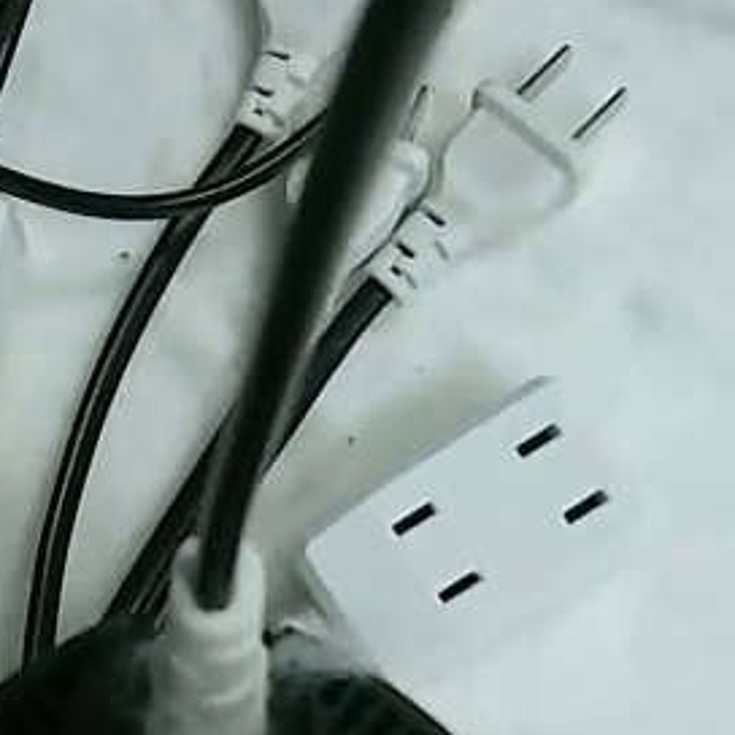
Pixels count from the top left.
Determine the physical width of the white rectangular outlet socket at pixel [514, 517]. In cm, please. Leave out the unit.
2.7
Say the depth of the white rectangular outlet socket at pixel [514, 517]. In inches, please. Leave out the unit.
7.0
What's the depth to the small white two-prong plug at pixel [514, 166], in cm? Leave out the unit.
20.5
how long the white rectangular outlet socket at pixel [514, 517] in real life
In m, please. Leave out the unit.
0.045
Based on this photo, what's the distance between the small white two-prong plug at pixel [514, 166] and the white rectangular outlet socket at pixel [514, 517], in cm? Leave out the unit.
6.5
